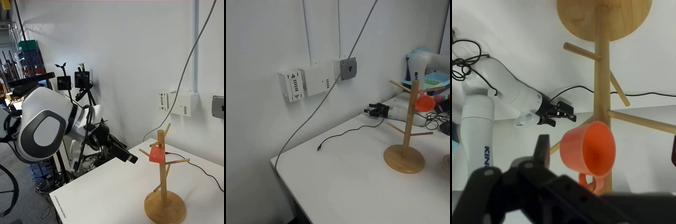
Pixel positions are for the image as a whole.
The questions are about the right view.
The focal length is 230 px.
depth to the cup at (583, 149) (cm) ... 24
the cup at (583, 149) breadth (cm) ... 6
